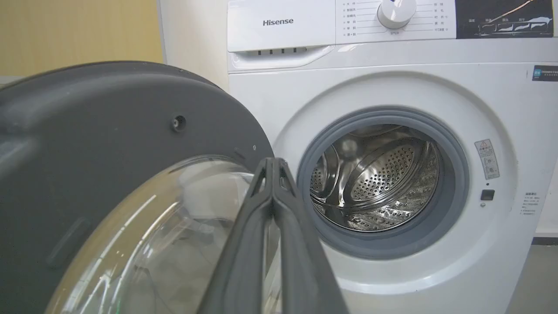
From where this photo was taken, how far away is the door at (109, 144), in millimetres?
147 mm
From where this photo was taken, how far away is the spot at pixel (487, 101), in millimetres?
344 mm
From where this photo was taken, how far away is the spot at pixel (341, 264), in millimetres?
498 mm
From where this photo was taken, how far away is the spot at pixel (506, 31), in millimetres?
324 mm
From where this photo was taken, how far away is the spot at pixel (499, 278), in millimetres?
420 mm
